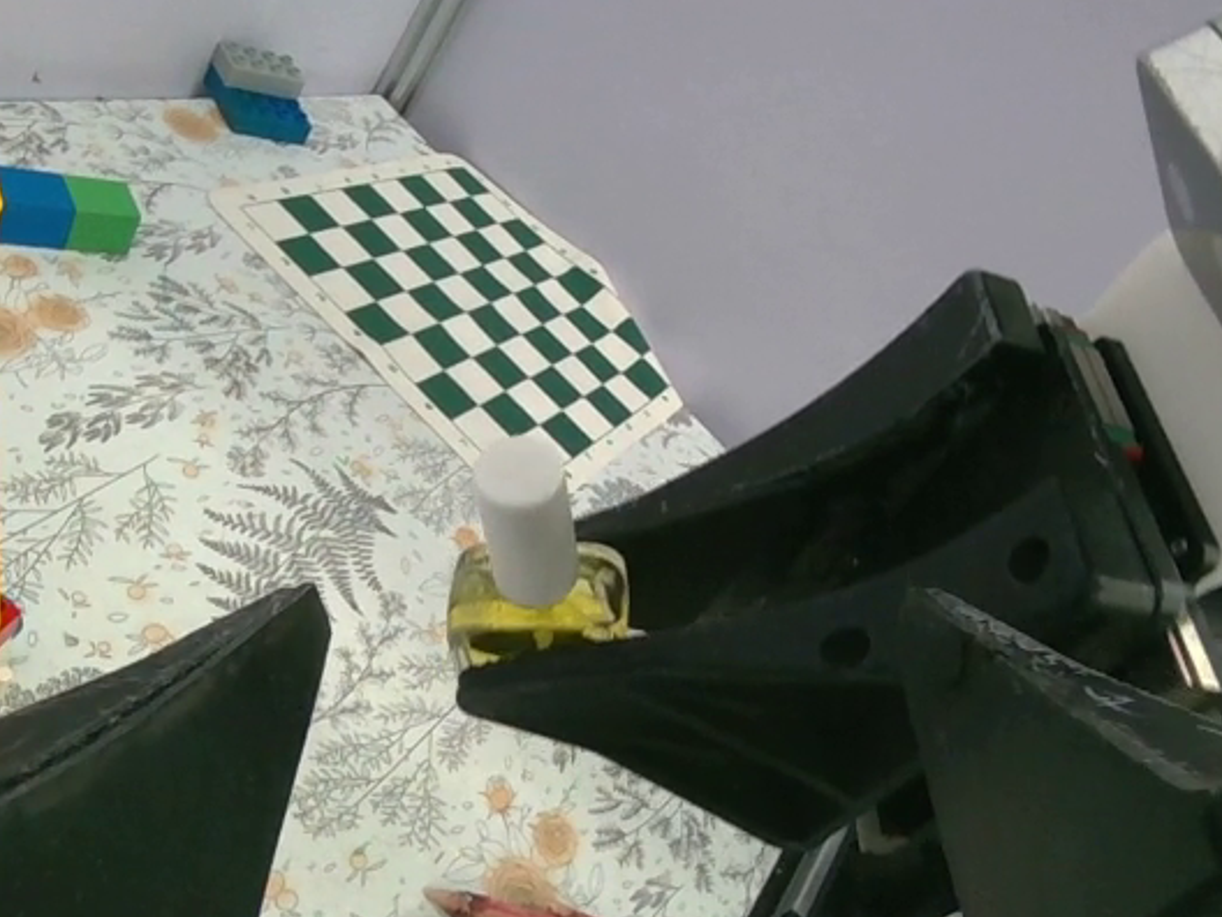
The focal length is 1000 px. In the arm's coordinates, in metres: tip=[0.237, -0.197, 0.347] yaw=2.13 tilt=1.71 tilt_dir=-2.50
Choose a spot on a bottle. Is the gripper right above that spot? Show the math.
Bottle: at (535, 584)
Where the gripper would land: below the picture
Offset right in the picture: about 0.000 m
Offset up in the picture: about 0.022 m
Picture right, in the arm's axes = (cos(yaw), sin(yaw)) = (cos(2.13), sin(2.13)) = (-0.531, 0.848)
Picture up, in the arm's axes = (-sin(yaw), cos(yaw)) = (-0.848, -0.531)
Move = offset right * picture right + offset up * picture up = 0.000 * (-0.531, 0.848) + 0.022 * (-0.848, -0.531) = (-0.019, -0.012) m
Goal = tip + move = (0.237, -0.197) + (-0.019, -0.012) = (0.218, -0.209) m
Distance to move = sqrt((-0.019)^2 + (-0.012)^2) = 0.022 m
Lined up (within 0.02 m)? 0.022 >= 0.02, so no
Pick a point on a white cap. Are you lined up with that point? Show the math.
White cap: at (521, 464)
Where the gripper would land: below the picture
Offset right in the picture: about -0.015 m
Offset up in the picture: about 0.027 m
Picture right, in the arm's axes = (cos(yaw), sin(yaw)) = (cos(2.13), sin(2.13)) = (-0.531, 0.848)
Picture up, in the arm's axes = (-sin(yaw), cos(yaw)) = (-0.848, -0.531)
Move = offset right * picture right + offset up * picture up = -0.015 * (-0.531, 0.848) + 0.027 * (-0.848, -0.531) = (-0.015, -0.027) m
Goal = tip + move = (0.237, -0.197) + (-0.015, -0.027) = (0.222, -0.224) m
Distance to move = sqrt((-0.015)^2 + (-0.027)^2) = 0.031 m
Lined up (within 0.02 m)? 0.031 >= 0.02, so no
